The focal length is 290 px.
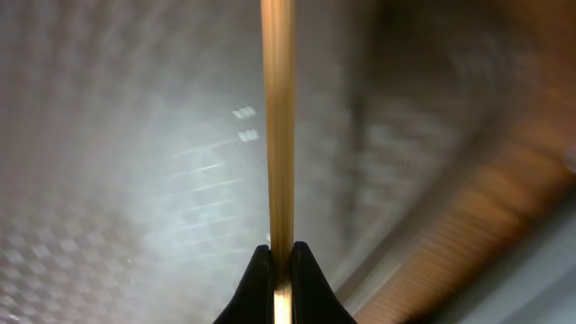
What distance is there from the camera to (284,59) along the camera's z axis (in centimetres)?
6.9

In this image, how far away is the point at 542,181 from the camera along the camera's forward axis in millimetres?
169

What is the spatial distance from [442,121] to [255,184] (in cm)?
11.3

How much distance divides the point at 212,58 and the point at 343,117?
7.8 centimetres

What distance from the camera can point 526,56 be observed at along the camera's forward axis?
146 mm

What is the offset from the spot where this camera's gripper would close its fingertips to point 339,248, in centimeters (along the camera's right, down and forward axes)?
(3.7, 2.4, 10.0)

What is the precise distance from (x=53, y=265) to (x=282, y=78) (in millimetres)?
251

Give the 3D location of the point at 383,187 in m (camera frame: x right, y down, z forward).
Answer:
(0.059, 0.016, 0.176)

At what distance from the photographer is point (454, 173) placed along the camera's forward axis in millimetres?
170

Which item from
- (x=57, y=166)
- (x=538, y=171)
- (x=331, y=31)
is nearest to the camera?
(x=331, y=31)

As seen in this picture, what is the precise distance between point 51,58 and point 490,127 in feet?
0.810

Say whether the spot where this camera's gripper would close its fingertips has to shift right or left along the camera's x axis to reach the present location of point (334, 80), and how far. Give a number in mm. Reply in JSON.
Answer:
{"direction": "right", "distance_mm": 26}

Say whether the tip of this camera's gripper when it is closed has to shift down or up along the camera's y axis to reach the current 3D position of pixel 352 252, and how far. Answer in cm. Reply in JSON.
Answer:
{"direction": "down", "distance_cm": 2.7}

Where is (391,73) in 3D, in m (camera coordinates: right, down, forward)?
(0.056, -0.045, 0.152)

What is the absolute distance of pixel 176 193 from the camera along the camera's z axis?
188 mm

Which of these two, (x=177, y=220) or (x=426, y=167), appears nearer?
(x=426, y=167)

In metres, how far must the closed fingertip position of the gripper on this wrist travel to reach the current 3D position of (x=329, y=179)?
0.089

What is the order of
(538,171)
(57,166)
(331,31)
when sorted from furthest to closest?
(57,166), (538,171), (331,31)

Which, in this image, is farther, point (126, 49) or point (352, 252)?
point (352, 252)

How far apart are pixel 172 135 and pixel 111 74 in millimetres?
47

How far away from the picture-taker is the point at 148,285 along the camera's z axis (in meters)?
0.220

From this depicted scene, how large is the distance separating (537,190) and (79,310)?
0.342 metres

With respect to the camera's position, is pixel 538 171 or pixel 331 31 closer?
pixel 331 31

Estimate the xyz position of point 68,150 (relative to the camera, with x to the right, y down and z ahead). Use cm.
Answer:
(-13.7, -0.6, 18.3)

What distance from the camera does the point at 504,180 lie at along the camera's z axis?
171 millimetres

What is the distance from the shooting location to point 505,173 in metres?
0.169

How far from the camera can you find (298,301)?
6.5 cm
